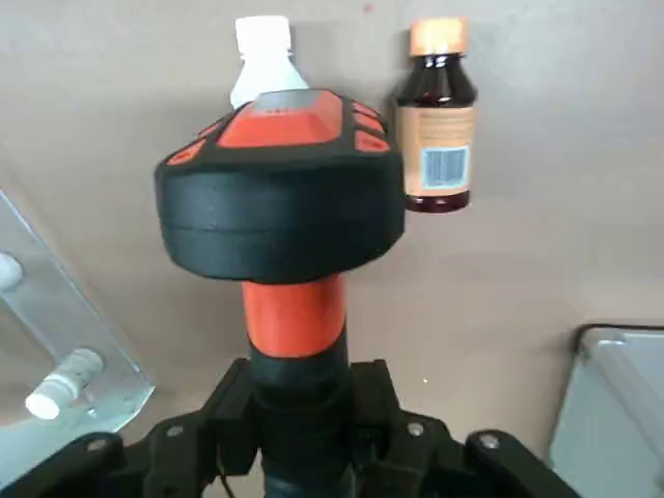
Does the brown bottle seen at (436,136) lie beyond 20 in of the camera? no
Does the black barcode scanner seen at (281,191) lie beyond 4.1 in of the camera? no
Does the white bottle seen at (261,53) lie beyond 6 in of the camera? yes
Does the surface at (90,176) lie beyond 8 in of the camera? yes
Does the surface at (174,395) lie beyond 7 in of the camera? yes
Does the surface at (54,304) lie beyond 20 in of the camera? no
